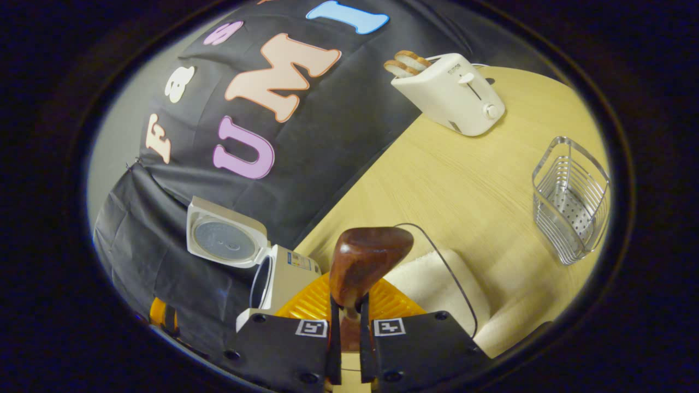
(1) From this vantage point, how far off is the white toaster at (450, 93), in cm? Format: JSON
Solution: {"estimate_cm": 18.9}
(2) which is nearer, the spot at (438, 247) or the wooden spoon at (366, 262)
Format: JSON
Solution: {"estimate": "wooden spoon at (366, 262)"}
(3) What's the z-distance of the spot at (219, 220) from the camera, in cm? Format: JSON
Solution: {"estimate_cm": 31.4}
(4) Give me the range from the camera to the spot at (457, 286). (Unit: cm) Format: JSON
Solution: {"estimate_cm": 17.9}
